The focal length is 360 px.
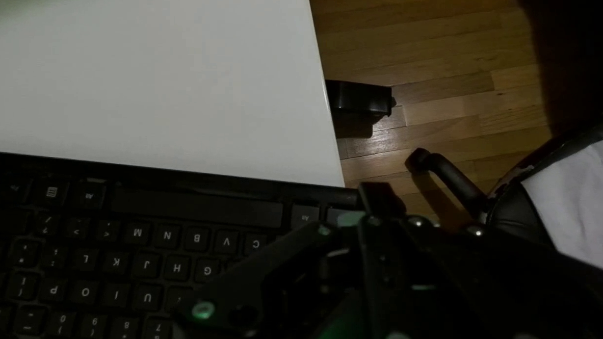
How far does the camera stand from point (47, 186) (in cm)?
23.6

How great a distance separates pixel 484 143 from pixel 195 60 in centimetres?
97.3

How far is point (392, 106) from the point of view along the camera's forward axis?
970mm

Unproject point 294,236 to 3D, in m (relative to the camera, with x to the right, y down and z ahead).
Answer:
(-0.002, 0.022, 0.117)

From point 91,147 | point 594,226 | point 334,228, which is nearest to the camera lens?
point 334,228

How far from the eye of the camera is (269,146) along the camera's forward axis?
262 millimetres

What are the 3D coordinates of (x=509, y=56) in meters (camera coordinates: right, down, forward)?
(0.623, -0.339, 1.073)

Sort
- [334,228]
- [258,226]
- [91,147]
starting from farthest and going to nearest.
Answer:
1. [91,147]
2. [258,226]
3. [334,228]

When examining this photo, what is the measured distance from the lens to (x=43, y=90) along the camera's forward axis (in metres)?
0.262

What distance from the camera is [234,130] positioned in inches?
10.36

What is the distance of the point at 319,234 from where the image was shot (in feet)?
0.385

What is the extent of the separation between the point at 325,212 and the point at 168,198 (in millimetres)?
104

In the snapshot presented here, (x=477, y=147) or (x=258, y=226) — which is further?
(x=477, y=147)

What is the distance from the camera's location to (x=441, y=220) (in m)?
0.999

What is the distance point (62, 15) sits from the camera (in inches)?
10.65

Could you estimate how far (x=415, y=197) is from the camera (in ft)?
3.311

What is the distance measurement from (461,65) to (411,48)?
15.6 cm

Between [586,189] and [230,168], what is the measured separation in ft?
1.816

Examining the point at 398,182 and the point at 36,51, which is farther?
the point at 398,182

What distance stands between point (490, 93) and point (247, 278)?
45.05 inches

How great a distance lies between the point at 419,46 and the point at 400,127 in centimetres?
25.5

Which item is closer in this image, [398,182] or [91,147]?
[91,147]

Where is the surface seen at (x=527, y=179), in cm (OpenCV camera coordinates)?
(34.9, 1.6, 55.2)
